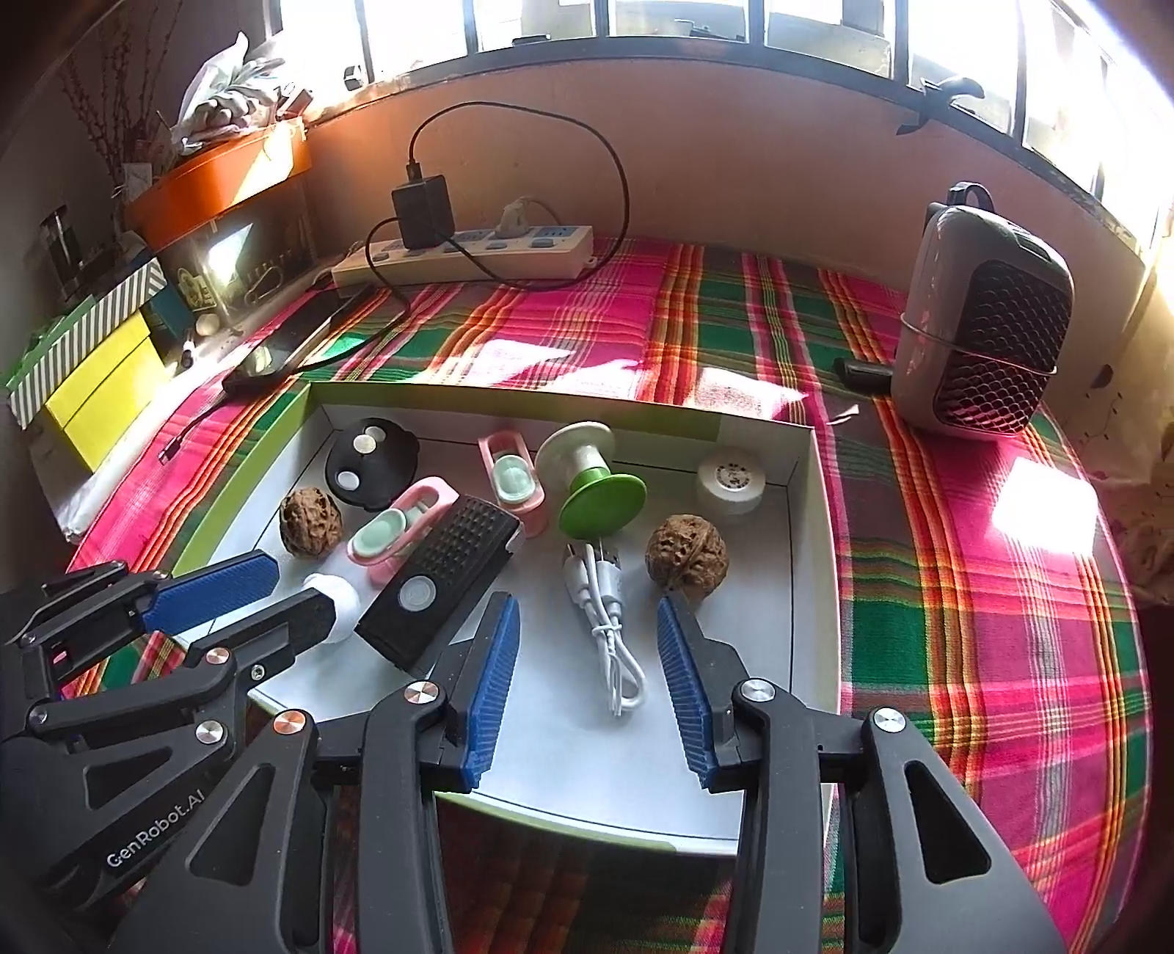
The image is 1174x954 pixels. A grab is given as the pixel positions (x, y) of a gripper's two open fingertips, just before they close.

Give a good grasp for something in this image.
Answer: [[532, 608], [652, 609]]

